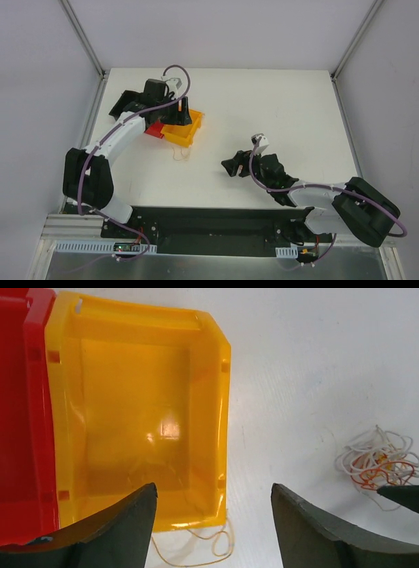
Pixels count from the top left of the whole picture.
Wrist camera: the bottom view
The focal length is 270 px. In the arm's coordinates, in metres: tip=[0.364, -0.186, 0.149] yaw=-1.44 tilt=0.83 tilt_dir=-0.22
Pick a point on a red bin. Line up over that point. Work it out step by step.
Red bin: at (18, 419)
Spot straight below the gripper: (169, 460)
Offset right in the image ≈ -0.126 m
Offset up in the image ≈ 0.040 m
Image right, in the arm's axes = (cos(yaw), sin(yaw)) = (cos(-1.44), sin(-1.44)) = (0.130, -0.991)
Image up, in the arm's axes = (-sin(yaw), cos(yaw)) = (0.991, 0.130)
Move = offset right × image right + offset up × image up = -0.126 × (0.130, -0.991) + 0.040 × (0.991, 0.130) = (0.023, 0.130) m
New position = tip + move = (0.364, -0.186) + (0.023, 0.130) = (0.387, -0.056) m
Length of the move = √(0.023² + 0.130²) = 0.132 m
Lined up to begin with (within 0.02 m)? 0.132 ≥ 0.02, so no
